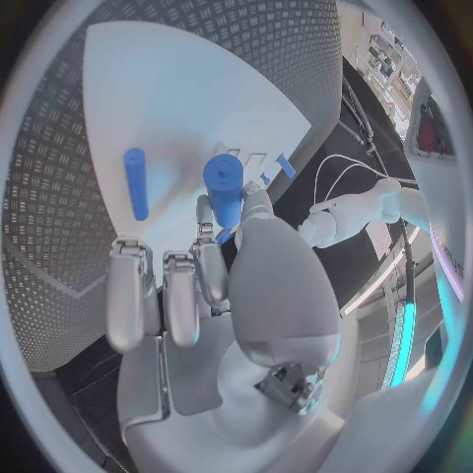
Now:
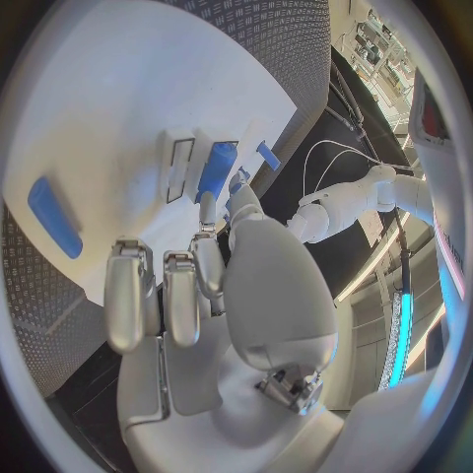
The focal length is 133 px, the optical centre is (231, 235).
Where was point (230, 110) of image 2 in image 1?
[260, 129]
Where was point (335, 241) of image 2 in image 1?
[344, 252]
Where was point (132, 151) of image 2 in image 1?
[197, 150]
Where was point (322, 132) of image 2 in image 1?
[334, 145]
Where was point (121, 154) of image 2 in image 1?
[190, 150]
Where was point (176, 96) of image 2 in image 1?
[231, 118]
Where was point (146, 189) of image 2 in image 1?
[197, 180]
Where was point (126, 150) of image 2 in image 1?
[194, 149]
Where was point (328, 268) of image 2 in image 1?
[336, 278]
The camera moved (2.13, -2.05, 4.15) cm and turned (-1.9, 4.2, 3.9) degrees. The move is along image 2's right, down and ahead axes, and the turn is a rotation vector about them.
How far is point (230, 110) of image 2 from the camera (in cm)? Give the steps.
Match in image 1: (260, 129)
Lens distortion: too large to triangulate
Depth ≈ 11.1 cm
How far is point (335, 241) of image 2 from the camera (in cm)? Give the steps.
Match in image 1: (344, 252)
Lens distortion: too large to triangulate
Depth ≈ 91.4 cm
